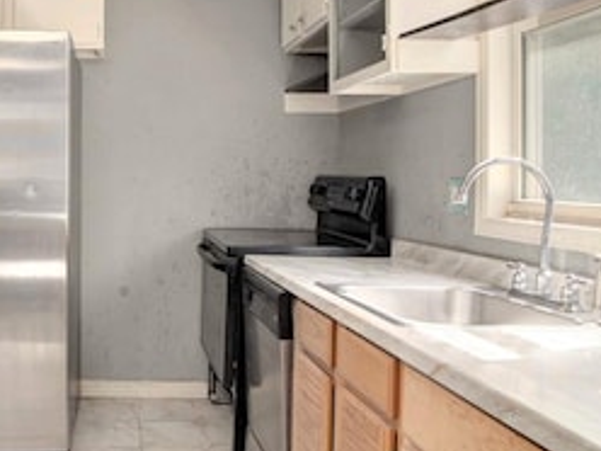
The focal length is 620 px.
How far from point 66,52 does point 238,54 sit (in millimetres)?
1168

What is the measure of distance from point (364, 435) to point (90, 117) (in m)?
2.27

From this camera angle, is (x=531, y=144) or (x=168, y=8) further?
(x=168, y=8)

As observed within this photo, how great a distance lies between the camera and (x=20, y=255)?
2.40 meters

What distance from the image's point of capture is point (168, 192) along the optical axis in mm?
3304

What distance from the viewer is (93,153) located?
10.4ft

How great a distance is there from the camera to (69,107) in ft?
7.96

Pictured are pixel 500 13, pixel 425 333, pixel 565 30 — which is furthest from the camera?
pixel 565 30

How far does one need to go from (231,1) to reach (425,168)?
146cm

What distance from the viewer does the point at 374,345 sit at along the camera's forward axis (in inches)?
59.0

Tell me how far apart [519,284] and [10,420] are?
6.39 ft

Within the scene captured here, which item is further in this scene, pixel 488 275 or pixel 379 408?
pixel 488 275

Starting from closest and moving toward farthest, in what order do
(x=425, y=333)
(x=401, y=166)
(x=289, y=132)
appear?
1. (x=425, y=333)
2. (x=401, y=166)
3. (x=289, y=132)

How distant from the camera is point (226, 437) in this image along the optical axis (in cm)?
298

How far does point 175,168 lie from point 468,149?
5.09ft

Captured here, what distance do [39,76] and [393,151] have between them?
5.09ft

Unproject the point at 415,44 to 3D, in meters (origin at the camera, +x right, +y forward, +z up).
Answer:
(0.33, 2.14, 0.59)

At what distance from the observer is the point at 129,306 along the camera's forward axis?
329 centimetres

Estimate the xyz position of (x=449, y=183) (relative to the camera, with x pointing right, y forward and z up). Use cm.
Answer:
(48, 246, 17)

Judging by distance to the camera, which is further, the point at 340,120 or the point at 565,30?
the point at 340,120

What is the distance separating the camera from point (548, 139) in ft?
7.14

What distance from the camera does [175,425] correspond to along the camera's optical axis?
9.99ft

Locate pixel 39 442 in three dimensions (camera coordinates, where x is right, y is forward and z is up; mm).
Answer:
(-1093, 2482, -915)
